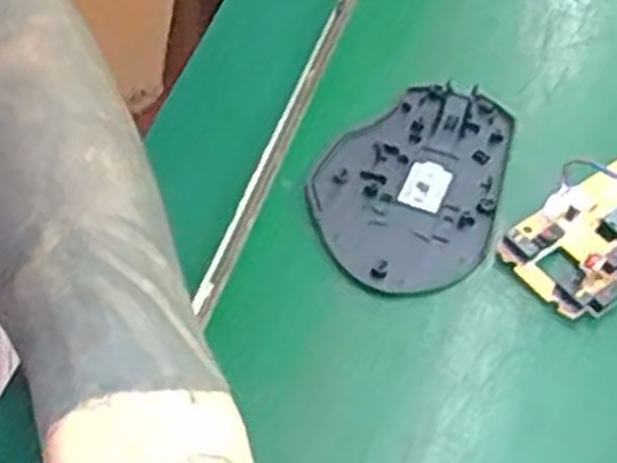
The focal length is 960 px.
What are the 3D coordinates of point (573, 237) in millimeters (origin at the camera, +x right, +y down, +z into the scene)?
(102, 3, 382)

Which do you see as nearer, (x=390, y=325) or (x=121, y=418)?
(x=121, y=418)

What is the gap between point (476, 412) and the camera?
339mm

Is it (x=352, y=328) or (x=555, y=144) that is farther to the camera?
(x=555, y=144)

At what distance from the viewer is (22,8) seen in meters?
0.324

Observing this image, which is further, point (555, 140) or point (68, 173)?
point (555, 140)

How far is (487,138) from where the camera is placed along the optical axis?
0.417 meters

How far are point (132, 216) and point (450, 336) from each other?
131 mm

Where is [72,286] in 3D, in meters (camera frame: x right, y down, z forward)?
(-0.065, 0.015, 0.263)

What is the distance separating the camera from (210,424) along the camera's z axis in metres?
0.249

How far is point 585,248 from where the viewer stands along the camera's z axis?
38.1 centimetres

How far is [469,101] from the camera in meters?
0.427

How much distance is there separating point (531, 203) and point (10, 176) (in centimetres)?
20.6

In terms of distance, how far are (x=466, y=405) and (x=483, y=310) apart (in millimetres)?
42

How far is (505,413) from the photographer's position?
1.118ft

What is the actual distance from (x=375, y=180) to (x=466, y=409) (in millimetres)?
106

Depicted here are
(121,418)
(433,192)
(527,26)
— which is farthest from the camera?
(527,26)

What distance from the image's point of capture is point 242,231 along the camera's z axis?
1.272 feet

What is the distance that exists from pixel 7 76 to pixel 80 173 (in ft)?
0.149

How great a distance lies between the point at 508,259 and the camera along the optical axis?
37.9 centimetres

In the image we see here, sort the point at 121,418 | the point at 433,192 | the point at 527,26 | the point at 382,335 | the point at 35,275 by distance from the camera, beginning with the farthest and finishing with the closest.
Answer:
1. the point at 527,26
2. the point at 433,192
3. the point at 382,335
4. the point at 35,275
5. the point at 121,418

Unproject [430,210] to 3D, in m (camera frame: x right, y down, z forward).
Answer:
(0.049, -0.008, 0.394)

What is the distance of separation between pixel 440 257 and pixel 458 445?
3.06 inches
